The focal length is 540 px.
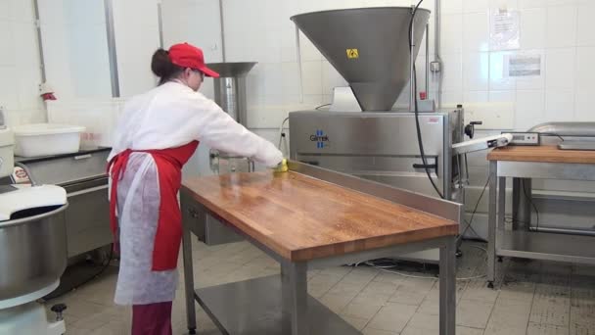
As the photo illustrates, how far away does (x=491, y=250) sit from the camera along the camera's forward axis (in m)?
3.01

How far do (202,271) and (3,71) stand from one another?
174cm

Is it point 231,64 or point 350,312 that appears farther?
point 231,64

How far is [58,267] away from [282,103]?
2451 millimetres

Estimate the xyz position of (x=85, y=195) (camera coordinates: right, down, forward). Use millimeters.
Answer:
(-1238, 163, 3160)

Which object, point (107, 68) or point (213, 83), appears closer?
point (107, 68)

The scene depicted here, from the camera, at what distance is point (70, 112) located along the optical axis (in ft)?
11.3

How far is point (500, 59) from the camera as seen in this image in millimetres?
3559

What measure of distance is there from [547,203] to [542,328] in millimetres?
1203

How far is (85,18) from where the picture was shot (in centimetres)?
350

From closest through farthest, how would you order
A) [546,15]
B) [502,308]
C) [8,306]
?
[8,306], [502,308], [546,15]

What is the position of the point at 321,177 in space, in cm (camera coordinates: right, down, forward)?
(11, 5, 242)

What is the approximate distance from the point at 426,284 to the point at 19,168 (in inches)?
90.7

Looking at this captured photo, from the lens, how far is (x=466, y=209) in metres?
3.81

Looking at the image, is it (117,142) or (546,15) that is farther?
(546,15)

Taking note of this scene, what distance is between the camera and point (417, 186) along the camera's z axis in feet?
10.5

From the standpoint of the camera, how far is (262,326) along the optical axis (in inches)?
92.7

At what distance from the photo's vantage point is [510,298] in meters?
2.91

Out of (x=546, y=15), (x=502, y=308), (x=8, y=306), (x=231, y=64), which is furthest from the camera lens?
(x=231, y=64)

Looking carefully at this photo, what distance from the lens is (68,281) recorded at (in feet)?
11.1

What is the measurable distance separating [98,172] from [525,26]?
2.84 meters

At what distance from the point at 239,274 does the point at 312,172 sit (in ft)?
3.94

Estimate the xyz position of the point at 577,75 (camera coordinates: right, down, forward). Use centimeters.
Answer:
(175, -57, 337)
